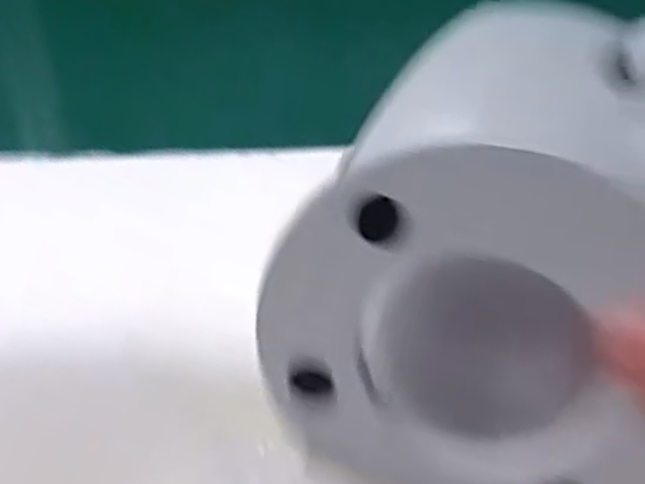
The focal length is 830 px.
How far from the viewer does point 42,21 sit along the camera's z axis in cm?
82.0

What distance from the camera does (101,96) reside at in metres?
0.885

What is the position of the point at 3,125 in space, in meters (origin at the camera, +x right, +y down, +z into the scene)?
(-0.345, -0.125, 0.854)

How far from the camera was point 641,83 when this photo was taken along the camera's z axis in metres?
0.208

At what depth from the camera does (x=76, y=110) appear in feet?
2.902

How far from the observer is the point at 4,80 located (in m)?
0.830

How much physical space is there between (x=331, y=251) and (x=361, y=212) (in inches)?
0.46

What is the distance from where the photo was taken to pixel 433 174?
0.535ft

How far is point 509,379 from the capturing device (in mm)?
192

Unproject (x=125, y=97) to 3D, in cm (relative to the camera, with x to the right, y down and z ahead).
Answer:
(-21.9, -16.0, 89.1)

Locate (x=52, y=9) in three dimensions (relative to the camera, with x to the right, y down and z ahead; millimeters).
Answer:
(-281, -242, 818)

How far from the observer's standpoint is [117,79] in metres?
0.880

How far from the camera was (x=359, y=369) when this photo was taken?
185mm
